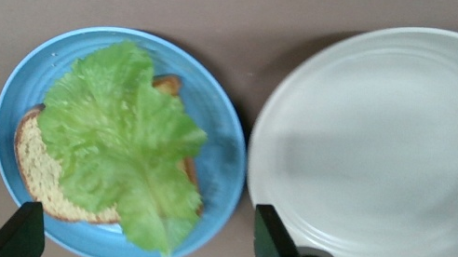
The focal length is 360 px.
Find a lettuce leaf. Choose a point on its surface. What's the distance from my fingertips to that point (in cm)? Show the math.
Where the fingertips would meet: pixel (152, 212), depth ≈ 16.4 cm
Lettuce leaf: pixel (127, 141), depth ≈ 25.2 cm
Ahead = object depth - fingertip depth = 25.2 - 16.4 = 8.8 cm
Right of the fingertips ≈ -2.4 cm
Down from the fingertips ≈ -1.8 cm
Total distance = √(ahead² + right² + down²) = √(8.8² + (-2.4)² + (-1.8)²) = 9.3 cm
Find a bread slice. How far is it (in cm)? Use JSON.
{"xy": [42, 178], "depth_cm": 27.5}
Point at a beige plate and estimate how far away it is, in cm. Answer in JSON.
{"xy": [370, 145], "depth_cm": 26.1}
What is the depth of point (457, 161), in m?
0.255
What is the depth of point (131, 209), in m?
0.257
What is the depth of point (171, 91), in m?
0.255
